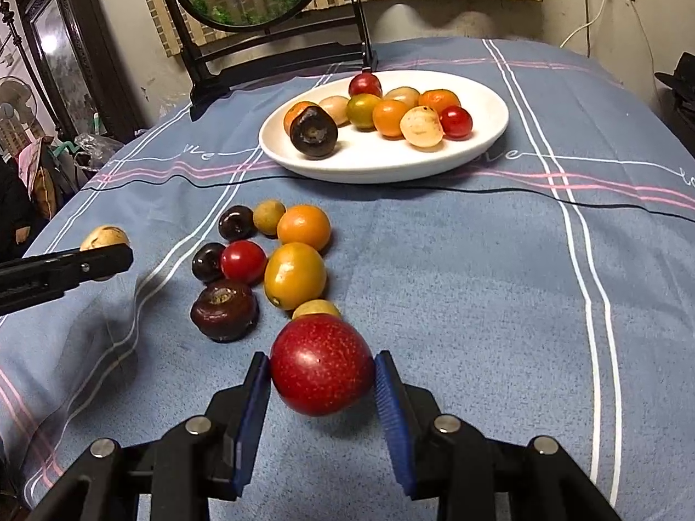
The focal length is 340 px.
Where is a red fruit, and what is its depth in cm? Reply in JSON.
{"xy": [321, 361], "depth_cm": 10.6}
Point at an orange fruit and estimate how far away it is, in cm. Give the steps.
Position in the image: (306, 223)
Opposite edges: (279, 220), (330, 231)
Size in the image = √((330 - 279)² + (231 - 220)²) = 52 px
Real size ≈ 3.6 cm
Depth = focal length · real size / size in the image = 340 · 3.6 / 52 = 23.5 cm
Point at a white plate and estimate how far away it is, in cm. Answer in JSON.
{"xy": [354, 149], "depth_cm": 31.3}
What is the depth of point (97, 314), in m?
0.250
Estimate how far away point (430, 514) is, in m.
0.113
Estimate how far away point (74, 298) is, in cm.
27.8
